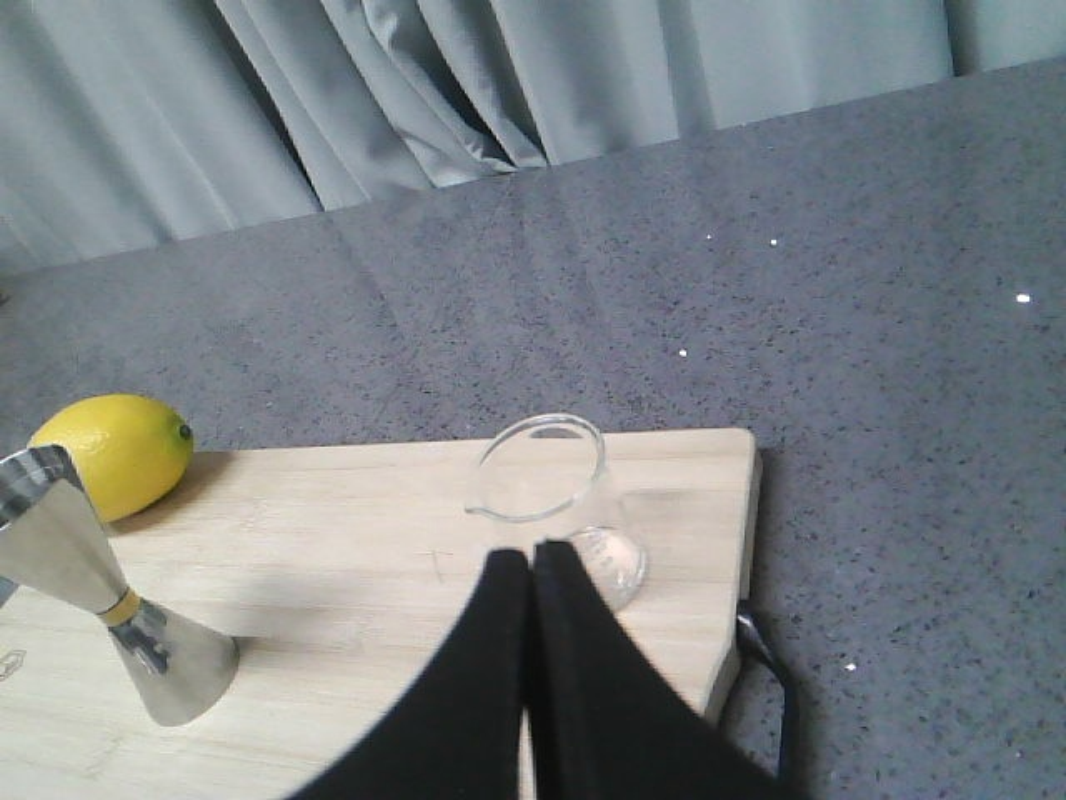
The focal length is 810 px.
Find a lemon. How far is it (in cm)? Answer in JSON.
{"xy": [127, 442], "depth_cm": 40.8}
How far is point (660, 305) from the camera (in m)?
0.462
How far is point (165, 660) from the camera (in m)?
0.317
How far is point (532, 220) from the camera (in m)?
0.598
